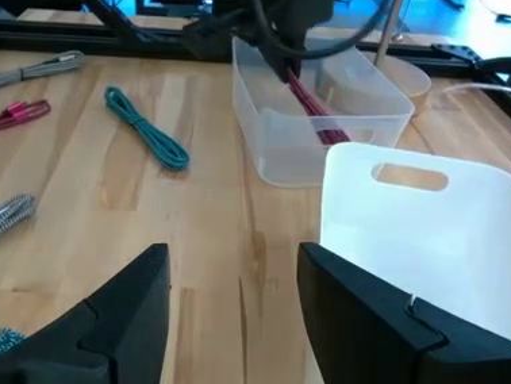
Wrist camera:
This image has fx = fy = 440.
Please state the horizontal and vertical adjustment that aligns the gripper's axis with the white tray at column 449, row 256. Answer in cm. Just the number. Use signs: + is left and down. [-19, 12]
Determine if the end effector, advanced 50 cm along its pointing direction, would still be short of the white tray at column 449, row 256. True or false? False
